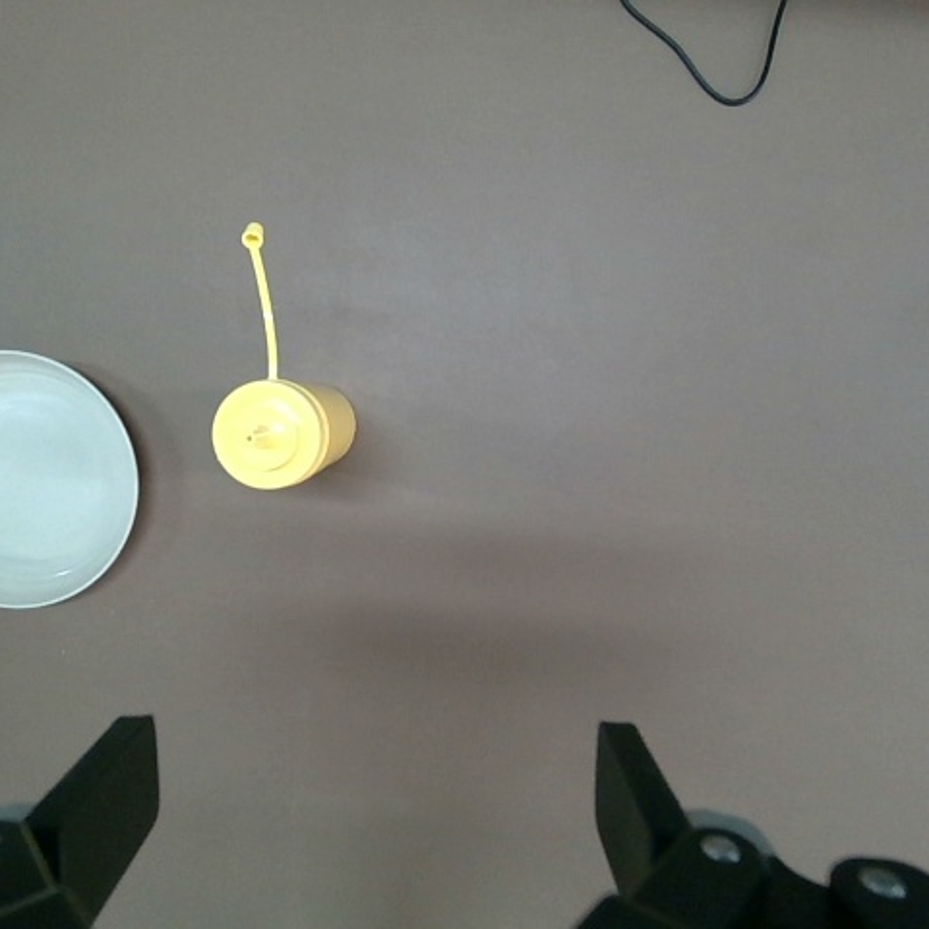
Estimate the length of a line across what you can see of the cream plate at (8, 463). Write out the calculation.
Actual span ~ 19.8 cm
Edge pixels: (10, 351), (10, 606)
Span in pixels = 606 - 351 = 255 px
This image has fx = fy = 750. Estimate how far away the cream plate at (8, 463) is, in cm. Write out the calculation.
Depth = focal length * actual span / span in pixels = 750 * 19.8 / 255 = 58.2 cm
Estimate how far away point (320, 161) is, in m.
0.564
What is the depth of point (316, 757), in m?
0.605
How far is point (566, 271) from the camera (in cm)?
56.7
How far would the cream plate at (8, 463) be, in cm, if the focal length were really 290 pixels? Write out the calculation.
Depth = focal length * actual span / span in pixels = 290 * 19.8 / 255 = 22.5 cm
